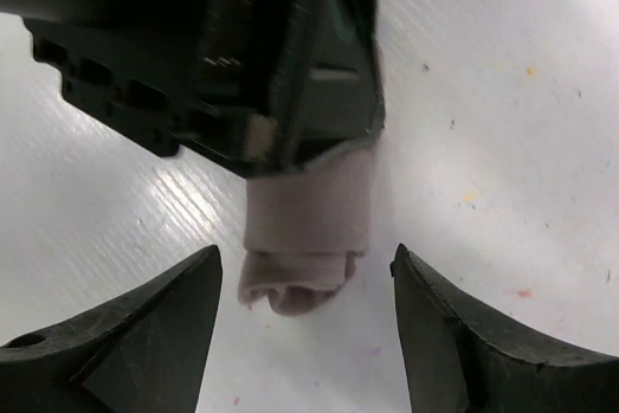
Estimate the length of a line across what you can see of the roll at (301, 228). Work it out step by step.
Physical span ≈ 4.7 cm
Edges: (247, 224), (369, 233)
Span in pixels = √((369 - 247)² + (233 - 224)²) = 122 px
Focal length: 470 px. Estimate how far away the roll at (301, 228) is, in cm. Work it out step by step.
Distance from the camera = focal length × physical span / span in pixels = 470 × 4.7 / 122 = 18.1 cm
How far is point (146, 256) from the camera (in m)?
0.203
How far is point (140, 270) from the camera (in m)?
0.204
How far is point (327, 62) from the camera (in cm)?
12.6
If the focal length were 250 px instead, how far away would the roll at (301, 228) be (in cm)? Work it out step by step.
Distance from the camera = focal length × physical span / span in pixels = 250 × 4.7 / 122 = 9.6 cm
